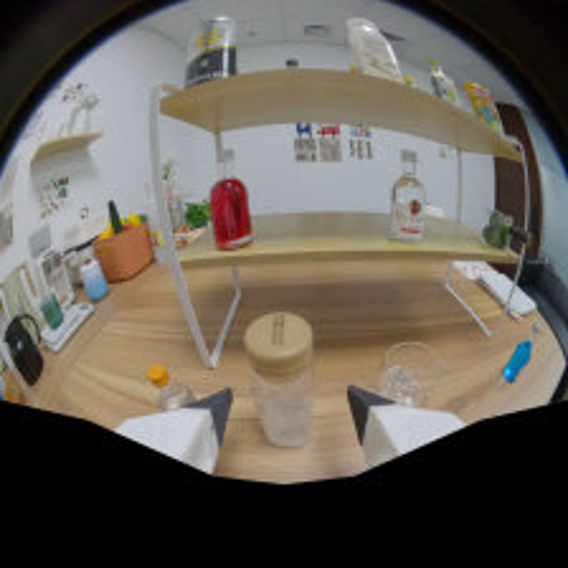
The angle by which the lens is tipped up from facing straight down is 62°.
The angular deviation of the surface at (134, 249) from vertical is 8°.
